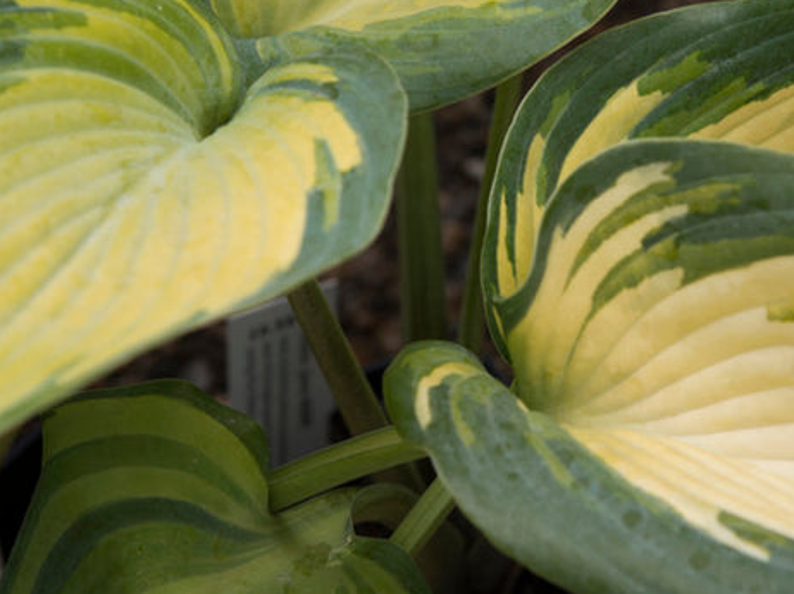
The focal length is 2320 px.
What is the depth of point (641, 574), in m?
0.368
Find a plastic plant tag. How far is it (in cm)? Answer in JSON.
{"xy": [279, 377], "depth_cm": 57.7}
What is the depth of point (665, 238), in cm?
39.8
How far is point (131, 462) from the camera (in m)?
0.437
